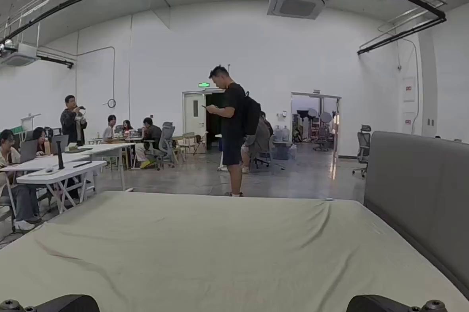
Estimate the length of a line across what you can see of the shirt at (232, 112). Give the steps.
Real span ≈ 64.4 cm
Endpoints: (232, 139), (234, 82)
Apparent span = √((234 - 232)² + (139 - 82)²) = 57 px
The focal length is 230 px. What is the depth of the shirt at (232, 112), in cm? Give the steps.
Depth = focal length × real span / apparent span = 230 × 64.4 / 57 = 259.9 cm
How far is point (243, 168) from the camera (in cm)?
474.1
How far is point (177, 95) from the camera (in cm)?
688.2
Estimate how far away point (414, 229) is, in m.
0.82
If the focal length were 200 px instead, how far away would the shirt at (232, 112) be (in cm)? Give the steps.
Depth = focal length × real span / apparent span = 200 × 64.4 / 57 = 226.0 cm
